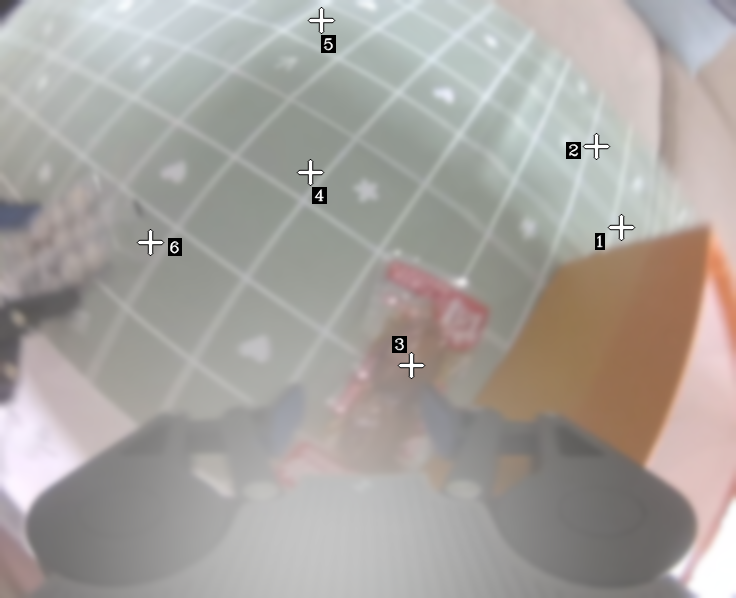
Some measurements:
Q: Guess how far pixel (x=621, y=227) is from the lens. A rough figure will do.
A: 219 mm
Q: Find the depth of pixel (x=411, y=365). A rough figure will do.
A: 163 mm
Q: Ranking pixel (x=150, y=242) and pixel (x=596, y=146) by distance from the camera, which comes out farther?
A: Pixel (x=596, y=146)
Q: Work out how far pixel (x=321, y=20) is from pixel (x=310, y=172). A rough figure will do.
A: 132 mm
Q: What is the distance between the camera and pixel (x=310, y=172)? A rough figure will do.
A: 169 mm
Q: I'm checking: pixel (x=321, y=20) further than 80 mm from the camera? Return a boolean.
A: True
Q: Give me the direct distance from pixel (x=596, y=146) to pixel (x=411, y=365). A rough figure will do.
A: 250 mm
